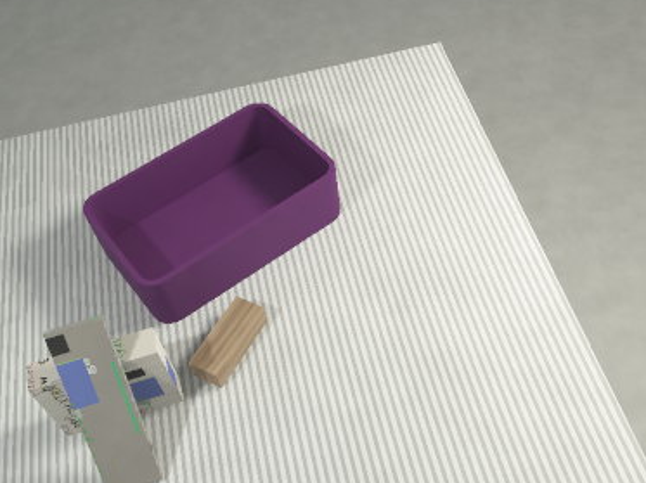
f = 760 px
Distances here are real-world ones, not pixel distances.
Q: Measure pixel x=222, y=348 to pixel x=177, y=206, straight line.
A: 26 centimetres
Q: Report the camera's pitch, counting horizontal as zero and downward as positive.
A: 51 deg
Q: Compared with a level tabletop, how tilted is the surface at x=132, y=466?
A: 54 deg
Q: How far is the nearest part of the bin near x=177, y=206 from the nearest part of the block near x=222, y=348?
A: 4 centimetres
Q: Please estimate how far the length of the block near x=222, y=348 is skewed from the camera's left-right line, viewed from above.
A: 61 deg
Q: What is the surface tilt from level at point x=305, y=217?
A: 90 deg
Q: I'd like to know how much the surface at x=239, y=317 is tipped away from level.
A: 0 deg
